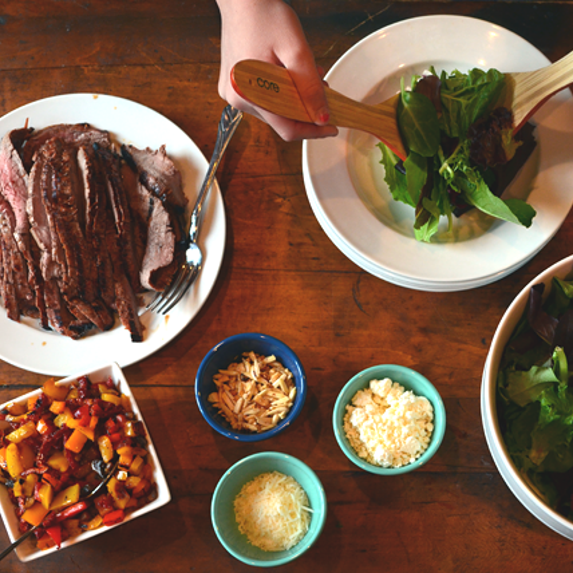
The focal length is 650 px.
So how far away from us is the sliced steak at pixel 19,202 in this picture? About 64.1 centimetres.
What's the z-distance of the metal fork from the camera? About 63.9 centimetres.
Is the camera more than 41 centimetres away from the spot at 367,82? Yes.
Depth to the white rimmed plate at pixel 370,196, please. About 64.6 centimetres.
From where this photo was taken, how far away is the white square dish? About 58.7 centimetres.
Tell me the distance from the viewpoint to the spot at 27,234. About 64.3 centimetres.
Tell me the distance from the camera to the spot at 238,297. About 66.1 centimetres.
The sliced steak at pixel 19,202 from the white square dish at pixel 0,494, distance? About 27.8 centimetres.
